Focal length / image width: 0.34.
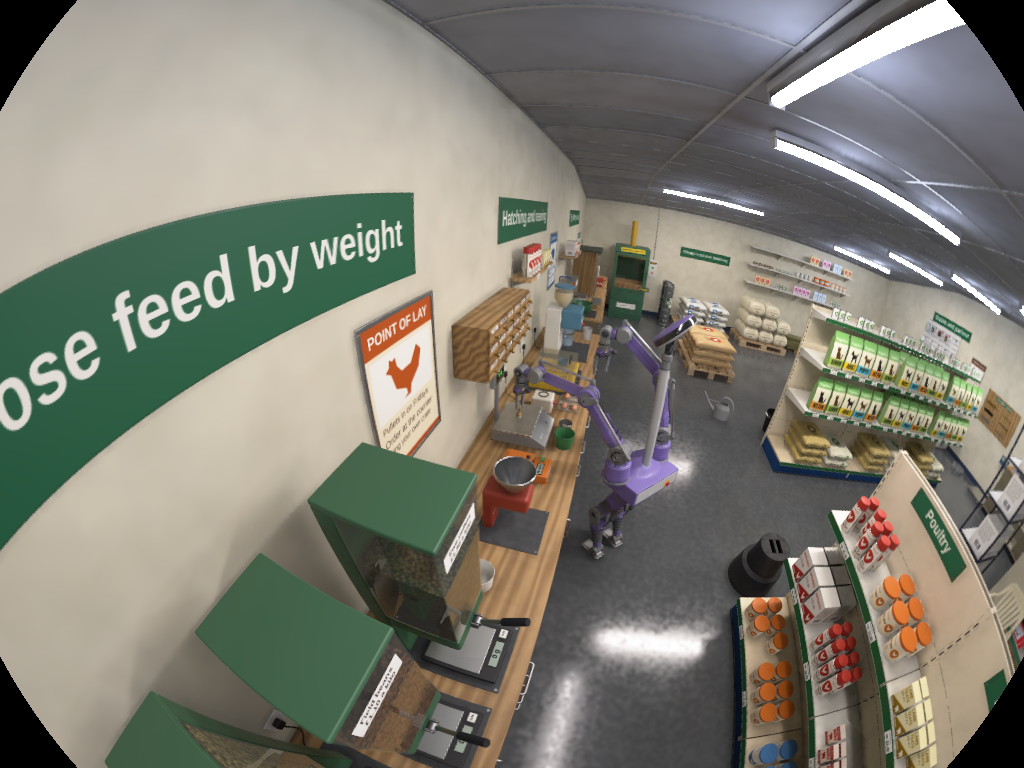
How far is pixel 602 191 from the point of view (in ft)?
19.190

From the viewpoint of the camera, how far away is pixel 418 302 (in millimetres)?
1178

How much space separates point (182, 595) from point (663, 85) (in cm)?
232.7

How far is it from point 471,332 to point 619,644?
2.018m

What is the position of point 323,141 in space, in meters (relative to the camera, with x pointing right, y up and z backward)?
(-0.430, 0.553, -0.581)

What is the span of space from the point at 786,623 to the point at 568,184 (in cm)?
513.4

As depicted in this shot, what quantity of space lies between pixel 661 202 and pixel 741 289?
2.796 metres

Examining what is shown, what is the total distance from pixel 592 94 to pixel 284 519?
2226 mm

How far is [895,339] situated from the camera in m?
2.146

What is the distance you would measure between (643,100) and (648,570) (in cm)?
298.2

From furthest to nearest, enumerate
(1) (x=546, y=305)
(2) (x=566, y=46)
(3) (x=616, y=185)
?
1. (3) (x=616, y=185)
2. (1) (x=546, y=305)
3. (2) (x=566, y=46)

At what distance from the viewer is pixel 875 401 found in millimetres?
2237

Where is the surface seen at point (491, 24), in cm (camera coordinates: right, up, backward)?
(-6.8, 119.0, -71.6)

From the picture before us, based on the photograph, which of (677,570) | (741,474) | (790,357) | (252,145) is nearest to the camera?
(252,145)

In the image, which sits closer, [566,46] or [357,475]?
[357,475]

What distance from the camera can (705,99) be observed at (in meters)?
1.095

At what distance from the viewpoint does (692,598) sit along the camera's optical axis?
1898 mm

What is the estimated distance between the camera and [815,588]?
108.0 centimetres

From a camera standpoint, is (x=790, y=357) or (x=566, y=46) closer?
(x=566, y=46)

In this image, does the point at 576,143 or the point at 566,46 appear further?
the point at 576,143

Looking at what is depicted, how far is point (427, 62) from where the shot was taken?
80.3 cm

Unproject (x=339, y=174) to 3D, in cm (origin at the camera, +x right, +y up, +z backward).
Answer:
(-41.7, 50.7, -66.8)

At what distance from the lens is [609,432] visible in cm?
172.5
